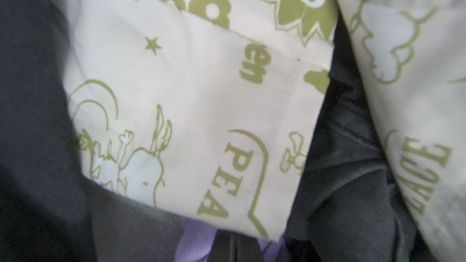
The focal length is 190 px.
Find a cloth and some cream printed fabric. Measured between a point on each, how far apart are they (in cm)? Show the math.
Cloth: at (27, 208), depth ~ 9.5 cm
Cream printed fabric: at (196, 22), depth ~ 7.7 cm
Offset across the image ~ 11.9 cm
Depth offset = 9.5 - 7.7 = 1.8 cm
Distance = sqrt(offset across the image**2 + depth offset**2) = sqrt(11.9**2 + 1.8**2) = 12.0 cm
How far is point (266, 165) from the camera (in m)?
0.076
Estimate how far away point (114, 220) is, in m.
0.135
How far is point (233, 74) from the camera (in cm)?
7.8
